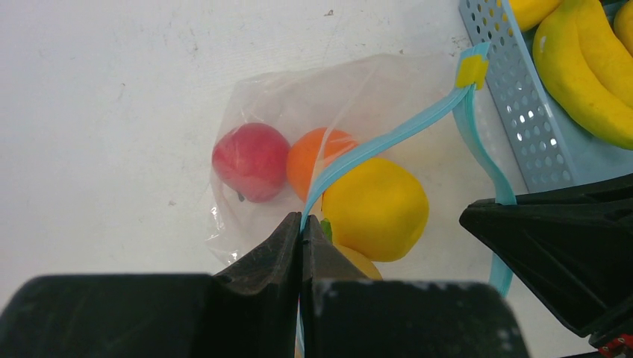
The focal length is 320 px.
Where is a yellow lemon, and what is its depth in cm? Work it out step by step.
Pixel: (375, 206)
Endpoints: (356, 250), (395, 164)
Size in the image = √((395 - 356)² + (250 - 164)²) = 94 px
True size ≈ 6.5 cm
Distance = focal length × true size / size in the image = 320 × 6.5 / 94 = 22.1 cm
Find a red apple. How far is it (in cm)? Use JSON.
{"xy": [251, 180], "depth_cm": 28.7}
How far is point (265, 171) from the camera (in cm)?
28.6
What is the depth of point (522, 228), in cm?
16.6
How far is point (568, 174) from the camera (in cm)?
26.3
